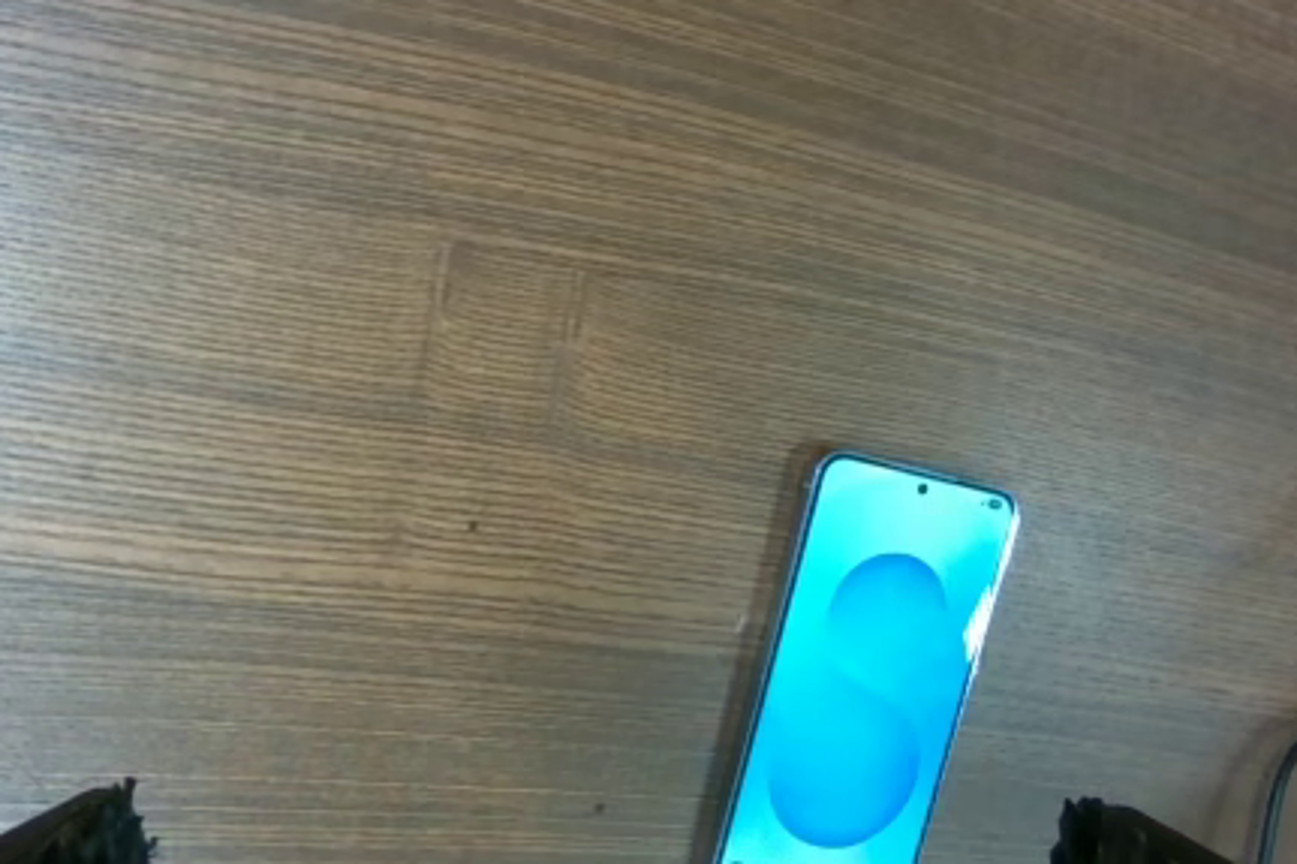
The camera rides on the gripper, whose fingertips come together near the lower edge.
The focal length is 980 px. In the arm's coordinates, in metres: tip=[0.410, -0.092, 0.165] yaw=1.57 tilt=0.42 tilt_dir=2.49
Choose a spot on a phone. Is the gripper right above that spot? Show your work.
Phone: at (904, 543)
Going straight down, the gripper lands at: (445, 546)
Offset right in the image ≈ 0.136 m
Offset up in the image ≈ -0.002 m
Image right, in the arm's axes = (cos(yaw), sin(yaw)) = (cos(1.57), sin(1.57)) = (0.001, 1.000)
Image up, in the arm's axes = (-sin(yaw), cos(yaw)) = (-1.000, 0.001)
Move = offset right × image right + offset up × image up = 0.136 × (0.001, 1.000) + (-0.002) × (-1.000, 0.001) = (0.002, 0.136) m
Target = tip + move = (0.410, -0.092) + (0.002, 0.136) = (0.412, 0.044) m
Length of the move = √(0.002² + 0.136²) = 0.136 m
Lined up (within 0.02 m)? 0.136 ≥ 0.02, so no
